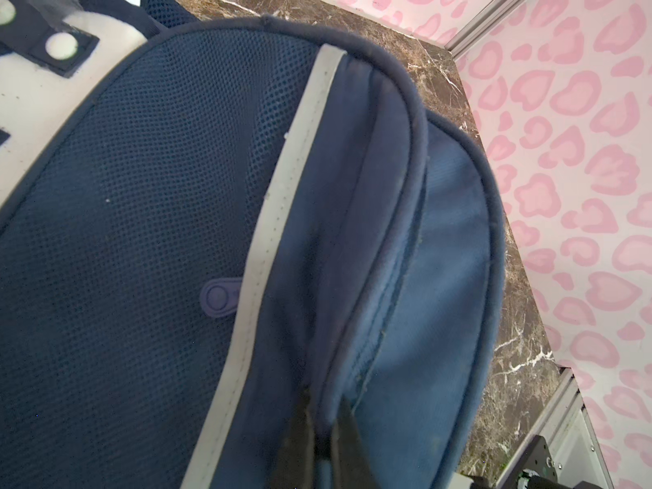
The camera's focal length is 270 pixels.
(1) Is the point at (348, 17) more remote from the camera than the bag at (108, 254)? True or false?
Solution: true
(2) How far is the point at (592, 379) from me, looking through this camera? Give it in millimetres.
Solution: 591 mm
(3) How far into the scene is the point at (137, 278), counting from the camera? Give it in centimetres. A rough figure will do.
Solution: 11 cm
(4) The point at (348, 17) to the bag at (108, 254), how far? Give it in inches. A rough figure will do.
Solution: 20 in
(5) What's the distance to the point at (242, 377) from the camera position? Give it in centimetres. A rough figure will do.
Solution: 11 cm
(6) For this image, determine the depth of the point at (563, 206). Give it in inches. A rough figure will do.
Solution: 23 in
